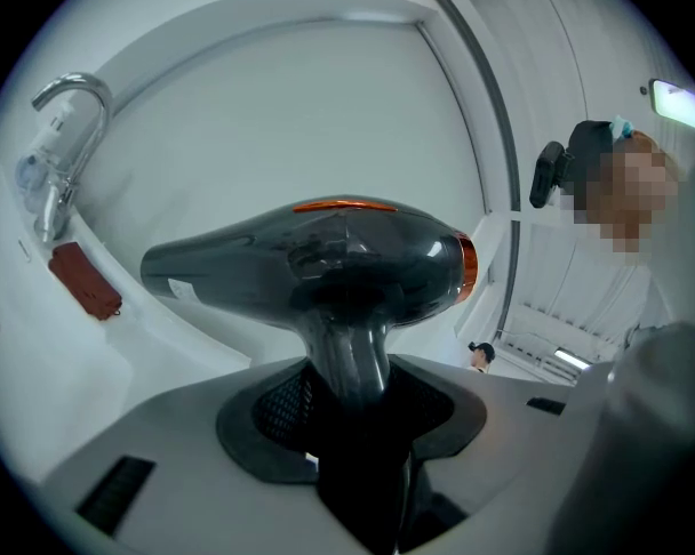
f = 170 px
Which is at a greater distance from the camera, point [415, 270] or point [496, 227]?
point [496, 227]
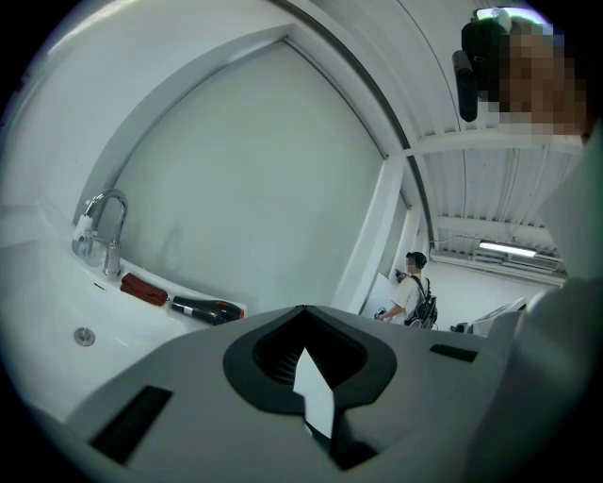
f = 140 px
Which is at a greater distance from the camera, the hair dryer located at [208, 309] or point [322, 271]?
point [322, 271]
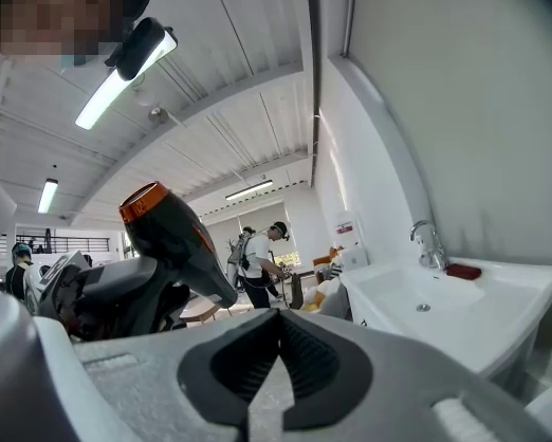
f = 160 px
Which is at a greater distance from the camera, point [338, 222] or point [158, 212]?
point [338, 222]
